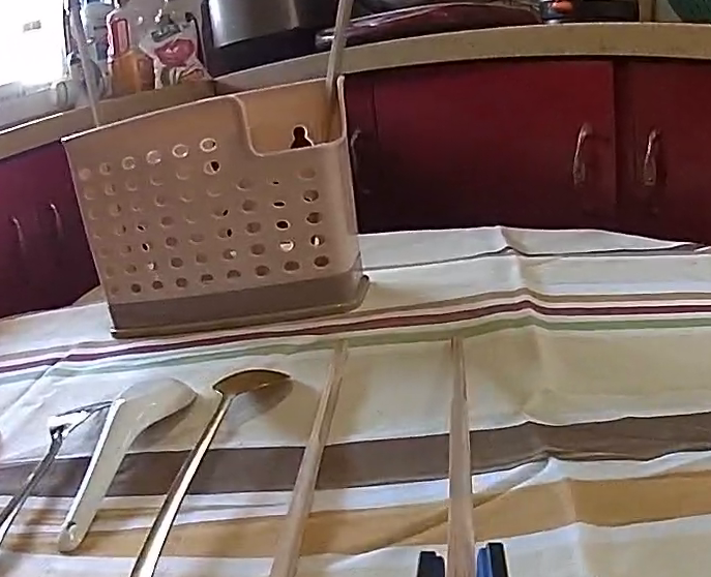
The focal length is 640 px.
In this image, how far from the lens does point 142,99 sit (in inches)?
38.60

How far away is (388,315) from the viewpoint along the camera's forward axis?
0.378 metres

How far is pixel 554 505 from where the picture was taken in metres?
0.196

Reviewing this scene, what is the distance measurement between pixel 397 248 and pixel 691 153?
34.6 cm

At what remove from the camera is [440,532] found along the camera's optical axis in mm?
195

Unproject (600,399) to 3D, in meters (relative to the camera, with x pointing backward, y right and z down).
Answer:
(-0.252, 0.104, 0.046)

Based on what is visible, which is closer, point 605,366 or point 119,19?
point 605,366

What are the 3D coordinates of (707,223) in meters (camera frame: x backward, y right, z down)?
(-0.624, 0.382, -0.086)

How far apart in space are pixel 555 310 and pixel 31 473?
29.5 centimetres

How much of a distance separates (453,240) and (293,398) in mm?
297

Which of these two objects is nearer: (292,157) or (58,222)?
(292,157)

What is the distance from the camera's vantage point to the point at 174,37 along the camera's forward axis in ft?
4.287

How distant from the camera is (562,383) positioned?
27.2cm

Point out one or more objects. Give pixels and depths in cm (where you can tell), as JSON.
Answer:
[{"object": "slim brass-coloured spoon", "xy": [168, 512], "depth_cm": 22.7}, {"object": "beige perforated plastic utensil caddy", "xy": [213, 224], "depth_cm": 38.6}, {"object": "long pale wooden chopstick", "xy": [458, 473]}]

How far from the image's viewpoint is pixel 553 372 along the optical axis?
0.280 metres

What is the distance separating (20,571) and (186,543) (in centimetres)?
7.5

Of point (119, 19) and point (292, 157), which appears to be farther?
point (119, 19)

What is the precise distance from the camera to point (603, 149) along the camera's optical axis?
2.189 ft
